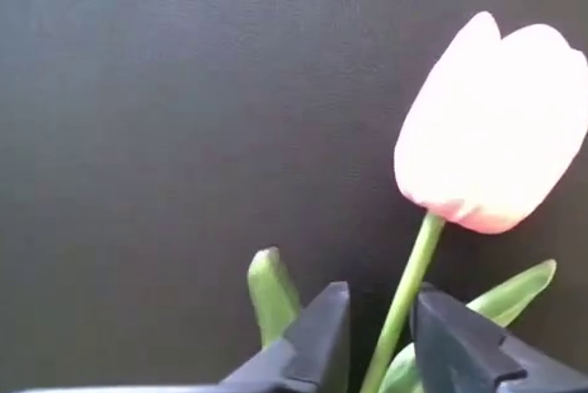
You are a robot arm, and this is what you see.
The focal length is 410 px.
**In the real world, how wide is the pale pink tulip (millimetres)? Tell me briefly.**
Something like 38 millimetres.

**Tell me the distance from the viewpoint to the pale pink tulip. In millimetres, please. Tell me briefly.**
90 millimetres or so.

